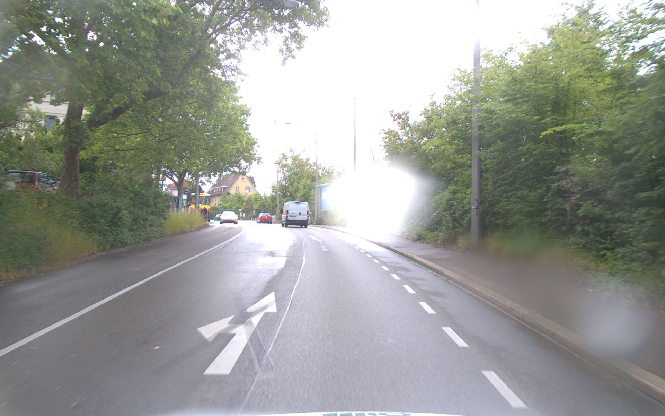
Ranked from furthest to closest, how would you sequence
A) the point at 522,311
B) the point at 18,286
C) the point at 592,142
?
1. the point at 592,142
2. the point at 18,286
3. the point at 522,311

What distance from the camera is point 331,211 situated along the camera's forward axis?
5978cm

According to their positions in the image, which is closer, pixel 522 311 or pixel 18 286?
pixel 522 311

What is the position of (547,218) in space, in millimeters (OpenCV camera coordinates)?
(5072, 325, 13527)

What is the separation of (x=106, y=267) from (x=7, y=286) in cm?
325

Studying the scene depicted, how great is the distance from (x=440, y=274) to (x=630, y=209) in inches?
182

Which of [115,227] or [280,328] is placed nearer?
[280,328]

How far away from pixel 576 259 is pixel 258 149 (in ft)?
126

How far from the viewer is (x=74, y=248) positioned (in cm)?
1583

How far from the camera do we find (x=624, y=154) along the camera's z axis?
1018 centimetres

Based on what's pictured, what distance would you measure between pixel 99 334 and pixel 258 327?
187cm

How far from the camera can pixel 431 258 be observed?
1588 cm

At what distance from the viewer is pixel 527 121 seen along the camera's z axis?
14.0 meters

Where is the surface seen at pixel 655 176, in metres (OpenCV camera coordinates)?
(5.48, -0.47, 9.66)

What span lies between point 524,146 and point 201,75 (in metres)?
12.5

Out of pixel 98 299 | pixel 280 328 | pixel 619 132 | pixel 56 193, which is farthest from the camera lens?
pixel 56 193

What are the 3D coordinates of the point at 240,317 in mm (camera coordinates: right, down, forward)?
(-1347, 1484, 7718)

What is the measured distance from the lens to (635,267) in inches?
366

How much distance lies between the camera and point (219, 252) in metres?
18.7

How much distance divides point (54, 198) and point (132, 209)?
13.1 ft

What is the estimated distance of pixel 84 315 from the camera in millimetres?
7717

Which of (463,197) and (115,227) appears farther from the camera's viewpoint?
(463,197)

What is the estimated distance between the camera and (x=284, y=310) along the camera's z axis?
809 cm
